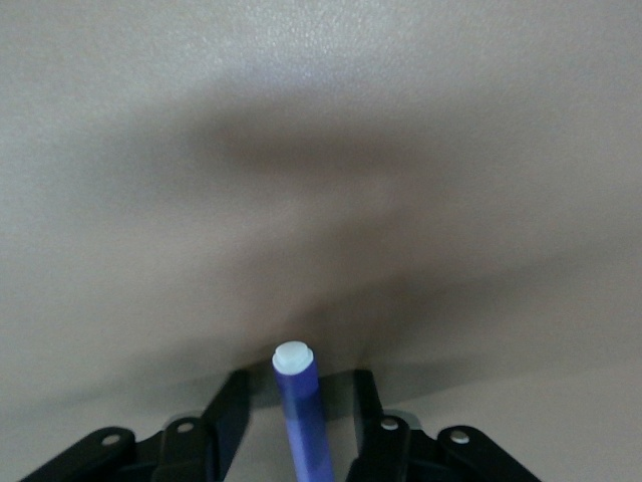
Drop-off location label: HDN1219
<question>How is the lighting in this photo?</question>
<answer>The lighting is rather dim, with soft, blurry shadows on the pale surface.</answer>
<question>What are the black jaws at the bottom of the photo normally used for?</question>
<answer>They are used for gripping and holding objects.</answer>
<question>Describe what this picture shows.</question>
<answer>A blue-purple cylinder with a white tip, which looks like a marker, stands between two black gripper fingers in front of a plain pale grey surface with soft shadows on it.</answer>
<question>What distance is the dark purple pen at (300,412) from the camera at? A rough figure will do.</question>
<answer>Around 145 millimeters.</answer>
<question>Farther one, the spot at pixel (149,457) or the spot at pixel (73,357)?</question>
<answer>The spot at pixel (73,357).</answer>
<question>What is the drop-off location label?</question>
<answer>HDN1219</answer>
